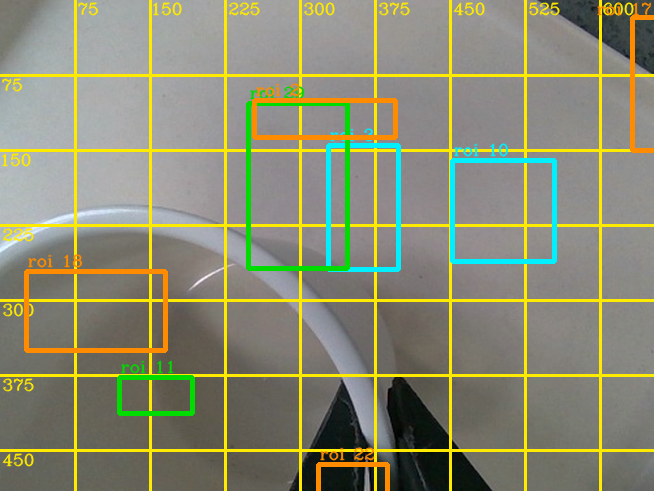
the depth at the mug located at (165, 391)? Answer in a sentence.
The depth is 17.6 centimeters.

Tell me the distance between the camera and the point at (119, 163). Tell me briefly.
Looks like 20.0 centimeters.

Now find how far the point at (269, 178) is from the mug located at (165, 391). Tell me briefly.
Just about 8.5 centimeters.

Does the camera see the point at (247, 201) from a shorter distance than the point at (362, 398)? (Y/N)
N

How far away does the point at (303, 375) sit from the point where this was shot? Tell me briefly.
Depth: 18.0 centimeters.

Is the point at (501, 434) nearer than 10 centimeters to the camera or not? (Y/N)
N

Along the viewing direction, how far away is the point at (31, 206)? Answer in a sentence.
The camera is 19.9 centimeters from the point at (31, 206).

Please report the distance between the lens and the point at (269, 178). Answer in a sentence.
The point at (269, 178) sits about 19.6 centimeters away.

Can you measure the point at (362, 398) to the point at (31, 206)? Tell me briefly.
About 17.2 centimeters, straight-line.

